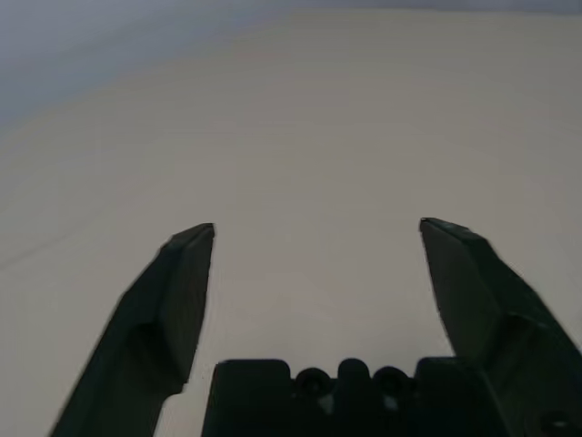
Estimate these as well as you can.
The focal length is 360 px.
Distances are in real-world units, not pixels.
[INFO] d(point <413, 282>, point <77, 271>): 27.6 cm
[INFO] more distant: point <217, 290> or point <77, 271>: point <77, 271>
[INFO] real distance point <217, 290> to point <293, 72>: 47.8 cm
